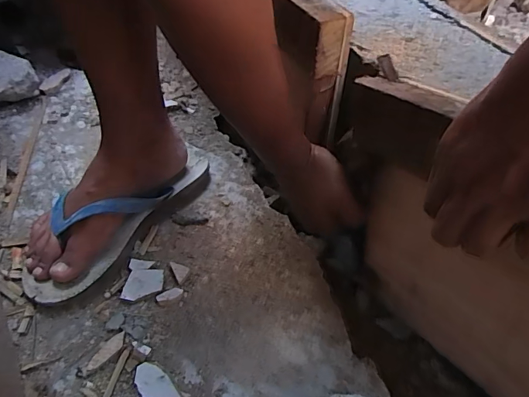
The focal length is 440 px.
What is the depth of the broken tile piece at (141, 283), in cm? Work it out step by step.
Opposite edges: (123, 287), (163, 287)
Real span: about 4.1 cm
Span in pixels = 163 - 123 = 40 px
Distance = focal length * real span / span in pixels = 440 * 4.1 / 40 = 45.1 cm
